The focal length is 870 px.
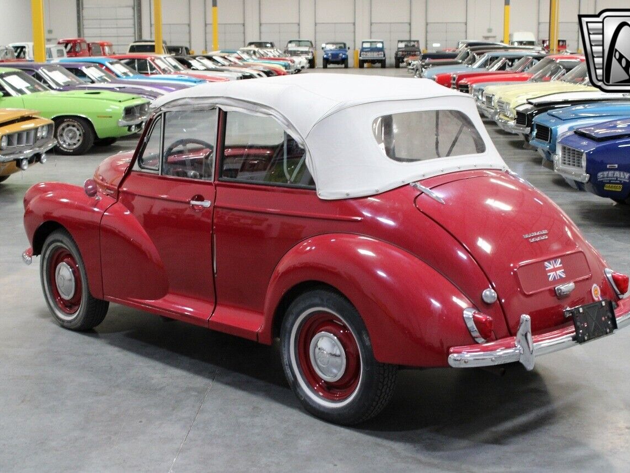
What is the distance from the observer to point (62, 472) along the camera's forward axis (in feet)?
12.7

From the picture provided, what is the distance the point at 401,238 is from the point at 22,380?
7.84ft

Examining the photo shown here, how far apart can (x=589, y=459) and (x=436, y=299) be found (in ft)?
3.27

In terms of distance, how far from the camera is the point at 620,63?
46.0 feet

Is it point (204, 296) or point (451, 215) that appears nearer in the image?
point (451, 215)

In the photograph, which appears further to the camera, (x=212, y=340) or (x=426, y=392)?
(x=212, y=340)

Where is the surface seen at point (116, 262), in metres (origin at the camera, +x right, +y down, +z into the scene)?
(-1.23, 0.16, 5.40)

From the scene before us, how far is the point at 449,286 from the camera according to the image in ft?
13.2

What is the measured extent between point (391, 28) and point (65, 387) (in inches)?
2017

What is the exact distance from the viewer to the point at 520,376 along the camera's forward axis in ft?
16.3

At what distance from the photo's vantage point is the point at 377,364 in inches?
161

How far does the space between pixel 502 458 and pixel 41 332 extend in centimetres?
335

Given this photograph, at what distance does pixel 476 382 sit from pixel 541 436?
2.39 ft

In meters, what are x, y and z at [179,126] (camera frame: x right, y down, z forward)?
(-0.82, -0.67, 5.32)

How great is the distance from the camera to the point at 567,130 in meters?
10.8

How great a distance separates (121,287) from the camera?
541cm

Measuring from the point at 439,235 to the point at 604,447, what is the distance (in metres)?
1.25

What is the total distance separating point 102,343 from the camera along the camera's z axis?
18.5 ft

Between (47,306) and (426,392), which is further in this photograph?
(47,306)

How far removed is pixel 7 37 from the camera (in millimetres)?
41736

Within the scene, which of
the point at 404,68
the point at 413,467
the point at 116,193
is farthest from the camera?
the point at 404,68

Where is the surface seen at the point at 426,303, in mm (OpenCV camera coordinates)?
(508, 302, 3947)

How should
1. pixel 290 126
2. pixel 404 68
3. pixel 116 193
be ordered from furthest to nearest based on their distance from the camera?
pixel 404 68, pixel 116 193, pixel 290 126
